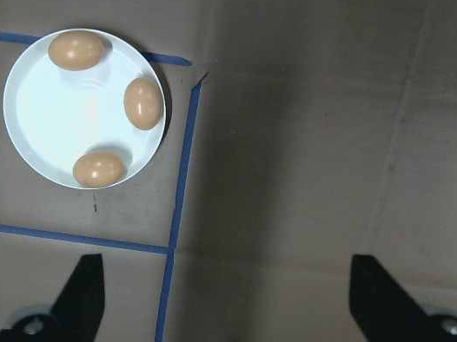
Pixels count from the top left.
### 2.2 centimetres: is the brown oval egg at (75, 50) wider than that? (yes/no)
yes

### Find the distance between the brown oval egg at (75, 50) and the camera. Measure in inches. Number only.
16.5

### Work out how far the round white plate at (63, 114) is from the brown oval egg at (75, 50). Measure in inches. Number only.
3.3

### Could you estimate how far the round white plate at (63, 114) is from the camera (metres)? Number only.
0.466

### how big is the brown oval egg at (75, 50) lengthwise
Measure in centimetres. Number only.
5.8

